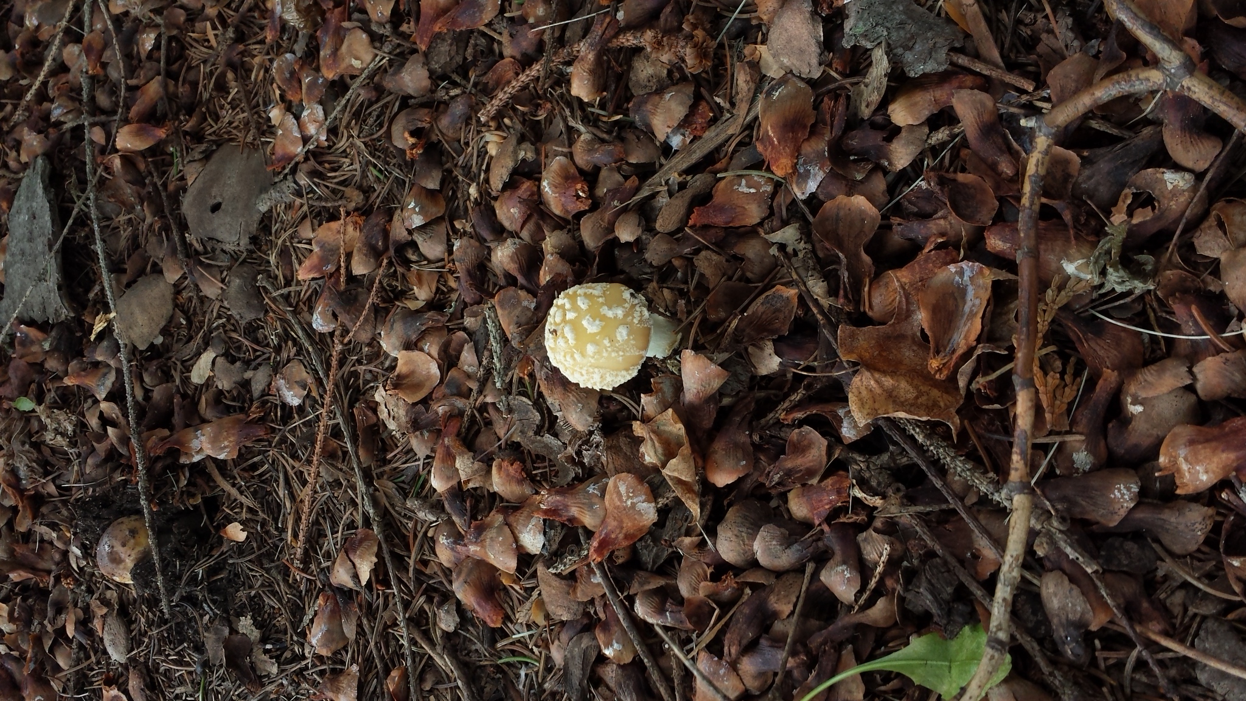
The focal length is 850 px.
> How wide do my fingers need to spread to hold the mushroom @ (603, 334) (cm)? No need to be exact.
3cm.
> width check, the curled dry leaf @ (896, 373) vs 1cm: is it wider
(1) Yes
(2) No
(1)
